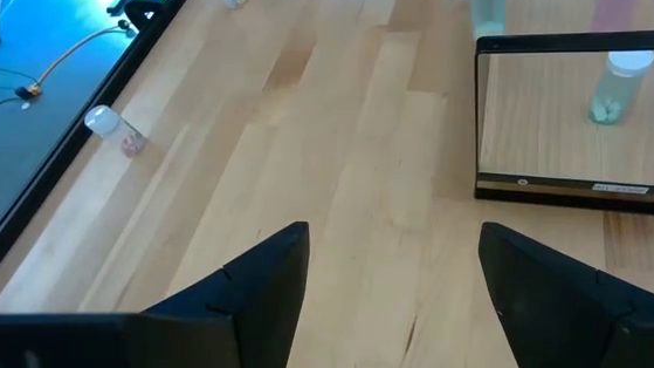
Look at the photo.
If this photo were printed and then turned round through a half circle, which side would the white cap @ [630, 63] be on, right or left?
left
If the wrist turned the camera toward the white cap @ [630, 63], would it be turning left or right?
right
